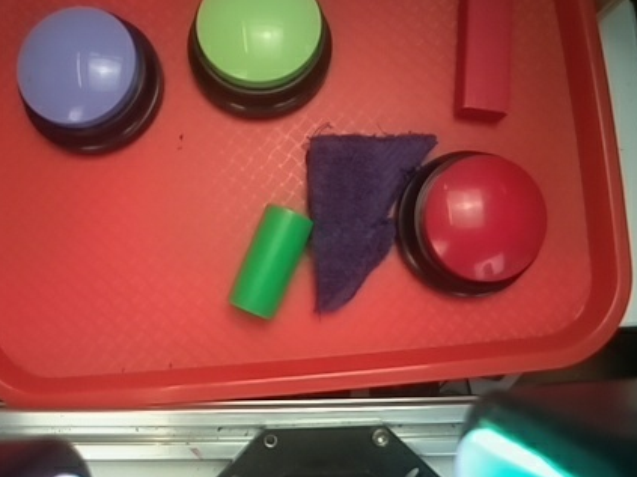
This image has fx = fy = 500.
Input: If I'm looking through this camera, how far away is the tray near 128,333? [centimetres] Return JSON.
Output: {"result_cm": 29.3}
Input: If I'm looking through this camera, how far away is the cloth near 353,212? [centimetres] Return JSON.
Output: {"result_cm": 28.4}
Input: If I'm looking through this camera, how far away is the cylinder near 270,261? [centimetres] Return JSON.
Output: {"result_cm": 27.7}
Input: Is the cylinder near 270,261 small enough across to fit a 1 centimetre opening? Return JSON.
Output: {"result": false}
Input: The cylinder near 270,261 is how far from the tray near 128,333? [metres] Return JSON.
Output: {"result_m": 0.095}
